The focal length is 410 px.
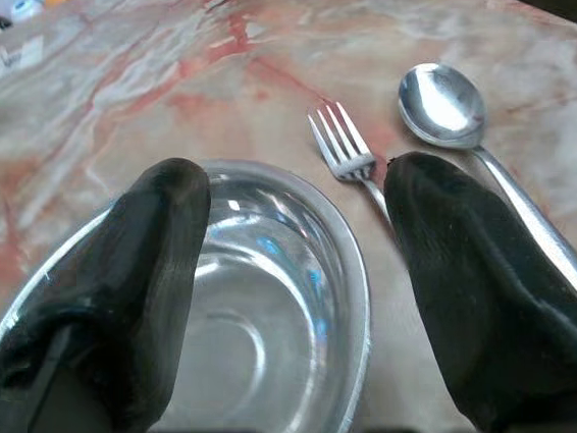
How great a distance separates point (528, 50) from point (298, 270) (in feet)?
0.60

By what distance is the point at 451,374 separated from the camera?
0.234 feet

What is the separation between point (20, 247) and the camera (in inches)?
10.55

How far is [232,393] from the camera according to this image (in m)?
0.15

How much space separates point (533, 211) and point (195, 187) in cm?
13.3

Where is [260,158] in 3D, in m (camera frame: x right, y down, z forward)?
(-0.017, -0.034, 0.239)

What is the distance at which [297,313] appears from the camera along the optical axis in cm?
16.0

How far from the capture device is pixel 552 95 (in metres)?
0.20

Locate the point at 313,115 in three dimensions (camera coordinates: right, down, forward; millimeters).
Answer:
(15, -61, 250)

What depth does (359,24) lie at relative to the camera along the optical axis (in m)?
0.31

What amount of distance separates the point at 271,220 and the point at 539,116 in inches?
5.34

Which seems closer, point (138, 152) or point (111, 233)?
point (111, 233)

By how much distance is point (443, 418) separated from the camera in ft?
0.40

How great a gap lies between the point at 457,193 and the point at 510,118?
0.15 meters

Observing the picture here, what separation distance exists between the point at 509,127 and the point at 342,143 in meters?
0.08

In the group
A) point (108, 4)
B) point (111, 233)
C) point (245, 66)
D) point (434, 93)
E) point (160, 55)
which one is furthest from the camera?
point (108, 4)

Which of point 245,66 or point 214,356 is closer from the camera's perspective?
point 214,356

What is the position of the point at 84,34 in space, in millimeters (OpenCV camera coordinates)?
(-278, -248, 555)

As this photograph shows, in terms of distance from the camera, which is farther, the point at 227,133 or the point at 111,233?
the point at 227,133

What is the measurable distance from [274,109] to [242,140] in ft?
0.10

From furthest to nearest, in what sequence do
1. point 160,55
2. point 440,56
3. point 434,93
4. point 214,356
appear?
point 160,55
point 440,56
point 434,93
point 214,356

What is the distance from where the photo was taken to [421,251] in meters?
0.08

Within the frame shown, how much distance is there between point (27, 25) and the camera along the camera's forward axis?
0.69 meters
